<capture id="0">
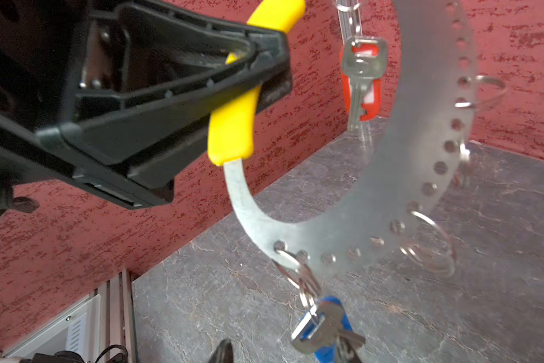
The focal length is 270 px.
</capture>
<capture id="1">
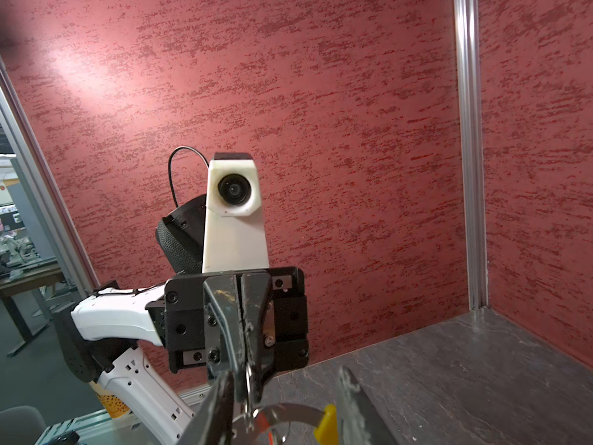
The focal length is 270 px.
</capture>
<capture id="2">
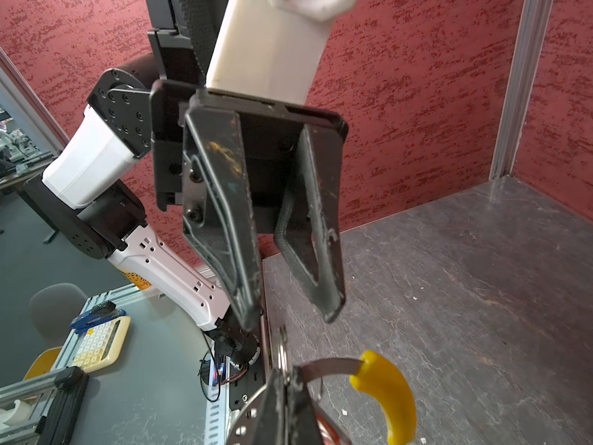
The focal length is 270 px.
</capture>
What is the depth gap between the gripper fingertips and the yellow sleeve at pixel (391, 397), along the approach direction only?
18 mm
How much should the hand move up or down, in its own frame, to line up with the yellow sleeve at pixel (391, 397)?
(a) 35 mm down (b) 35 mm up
a
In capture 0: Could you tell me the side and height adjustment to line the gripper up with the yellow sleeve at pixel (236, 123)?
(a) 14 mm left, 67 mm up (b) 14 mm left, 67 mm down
a
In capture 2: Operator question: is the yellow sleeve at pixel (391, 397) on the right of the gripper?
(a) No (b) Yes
b
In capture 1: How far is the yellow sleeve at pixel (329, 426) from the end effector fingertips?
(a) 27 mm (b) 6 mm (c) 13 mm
a
